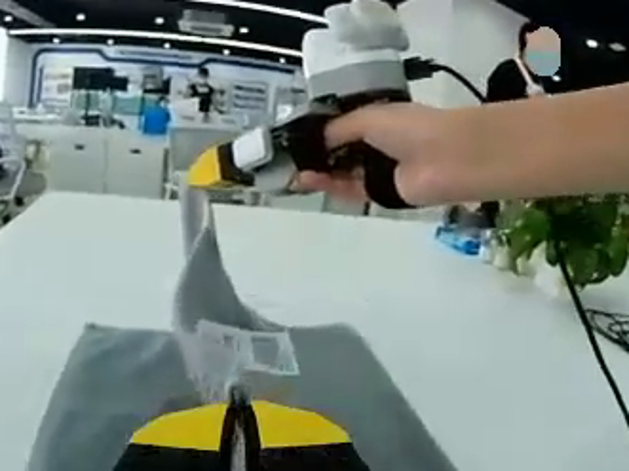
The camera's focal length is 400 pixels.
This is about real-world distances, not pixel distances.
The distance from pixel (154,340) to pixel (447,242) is ninety-three centimetres.
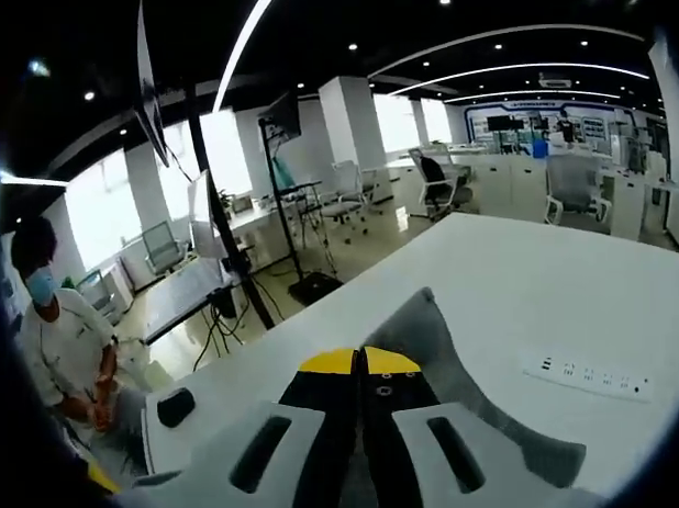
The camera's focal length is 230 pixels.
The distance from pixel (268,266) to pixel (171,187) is two hundred fifty-seven centimetres.
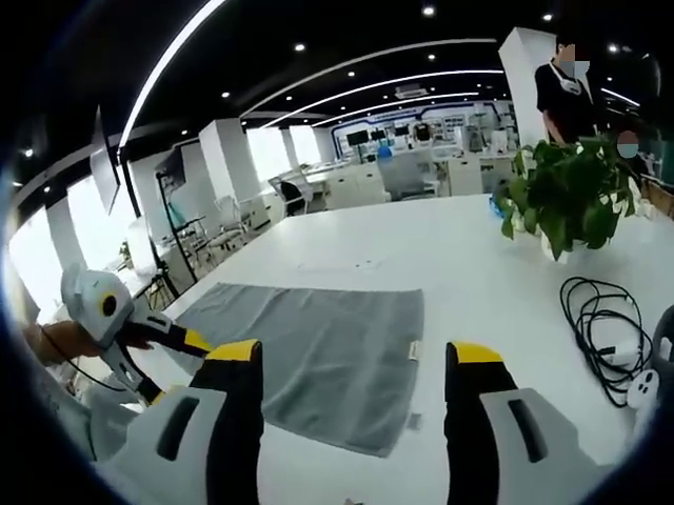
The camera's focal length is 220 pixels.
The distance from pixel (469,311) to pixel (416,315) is ten centimetres.
